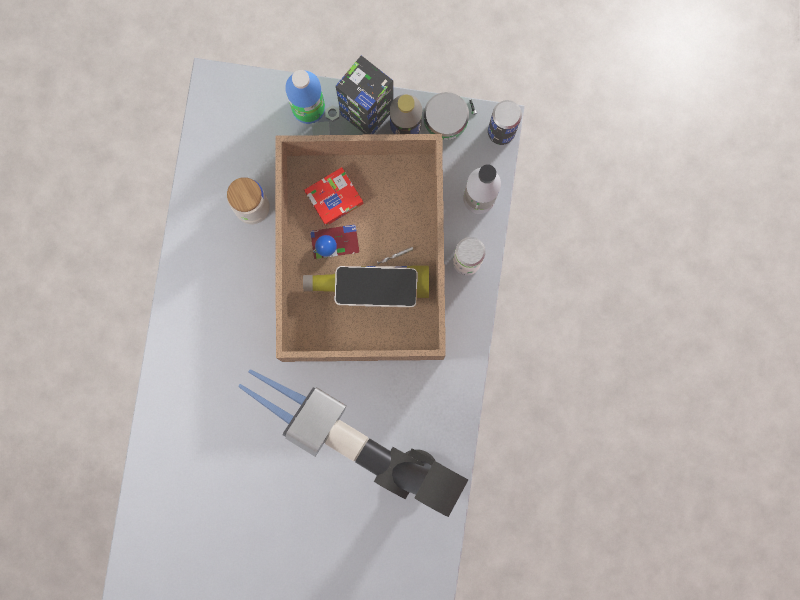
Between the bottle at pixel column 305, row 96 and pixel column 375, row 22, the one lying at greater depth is pixel column 375, row 22.
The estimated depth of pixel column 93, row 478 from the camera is 3.2 meters.
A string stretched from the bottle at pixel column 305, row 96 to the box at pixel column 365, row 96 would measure 0.1 meters.
